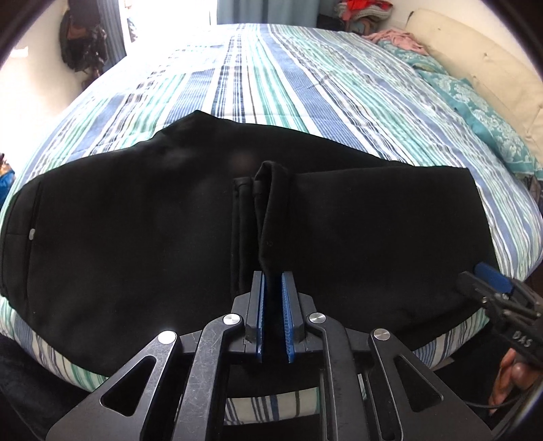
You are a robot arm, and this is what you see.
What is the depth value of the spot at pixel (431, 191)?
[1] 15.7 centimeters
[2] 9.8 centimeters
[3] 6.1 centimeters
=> [1]
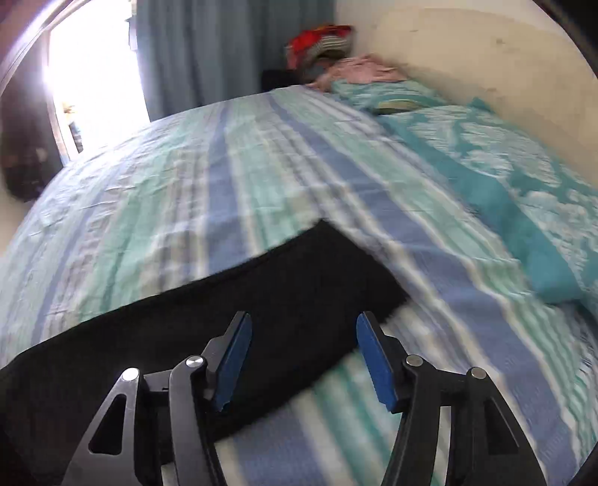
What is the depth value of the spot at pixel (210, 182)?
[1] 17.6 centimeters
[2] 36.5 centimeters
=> [2]
